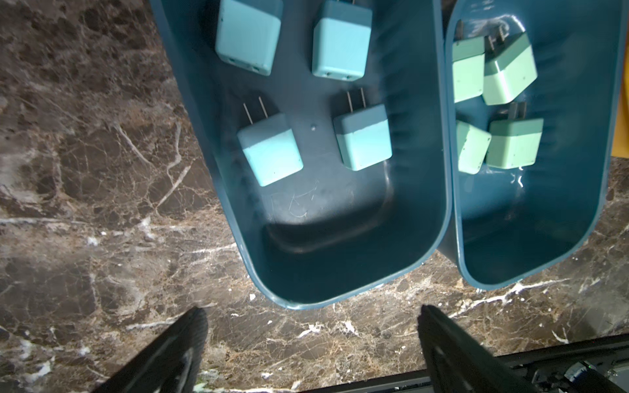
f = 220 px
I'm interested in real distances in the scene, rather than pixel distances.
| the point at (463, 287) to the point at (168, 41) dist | 0.378 m |
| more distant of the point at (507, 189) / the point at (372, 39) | the point at (507, 189) |
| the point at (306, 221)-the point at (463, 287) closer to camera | the point at (306, 221) |
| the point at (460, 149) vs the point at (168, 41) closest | the point at (168, 41) |
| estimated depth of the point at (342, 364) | 0.276 m |
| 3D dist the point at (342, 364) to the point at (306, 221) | 0.187 m |
